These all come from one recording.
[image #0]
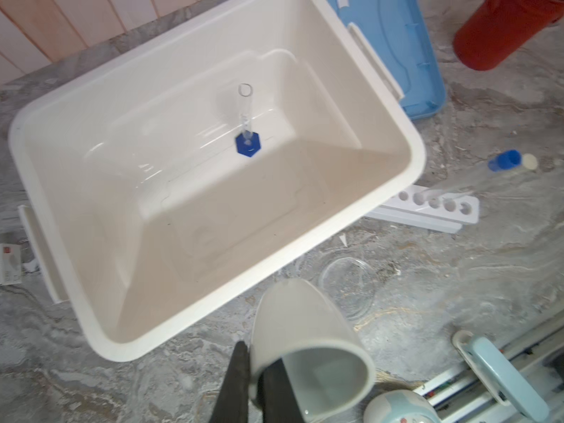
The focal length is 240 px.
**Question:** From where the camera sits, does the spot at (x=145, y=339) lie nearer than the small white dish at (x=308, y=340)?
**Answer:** no

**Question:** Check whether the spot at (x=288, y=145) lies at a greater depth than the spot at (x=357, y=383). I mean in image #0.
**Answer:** yes

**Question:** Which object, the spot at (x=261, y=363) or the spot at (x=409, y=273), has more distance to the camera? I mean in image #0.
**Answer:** spot at (x=409, y=273)

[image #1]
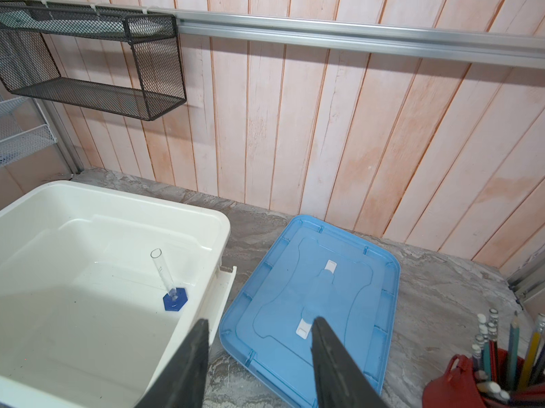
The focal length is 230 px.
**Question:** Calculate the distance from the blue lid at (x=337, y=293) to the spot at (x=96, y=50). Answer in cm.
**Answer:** 70.1

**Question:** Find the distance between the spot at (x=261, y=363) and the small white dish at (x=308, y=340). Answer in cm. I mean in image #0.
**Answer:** 1.6

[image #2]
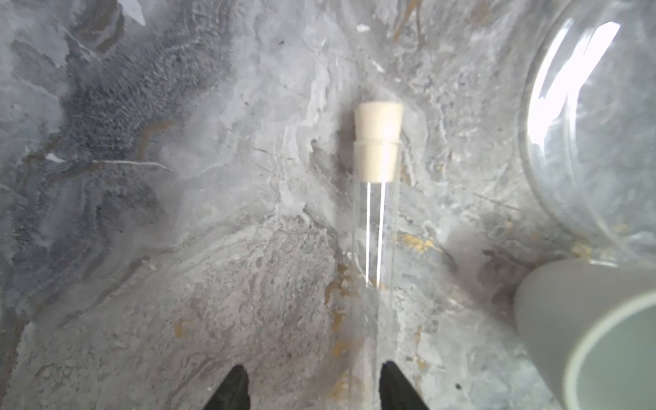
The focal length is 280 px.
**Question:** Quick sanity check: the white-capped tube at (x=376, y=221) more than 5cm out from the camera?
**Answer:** yes

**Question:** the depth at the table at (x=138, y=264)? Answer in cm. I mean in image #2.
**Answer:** 11.0

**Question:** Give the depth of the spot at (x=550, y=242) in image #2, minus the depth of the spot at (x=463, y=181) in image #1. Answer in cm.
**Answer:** -34.8

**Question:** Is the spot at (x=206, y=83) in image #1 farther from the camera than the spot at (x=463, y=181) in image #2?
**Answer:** yes

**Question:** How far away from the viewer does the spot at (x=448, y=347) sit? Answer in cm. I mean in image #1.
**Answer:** 39.7

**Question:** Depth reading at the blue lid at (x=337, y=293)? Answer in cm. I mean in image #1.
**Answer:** 44.0

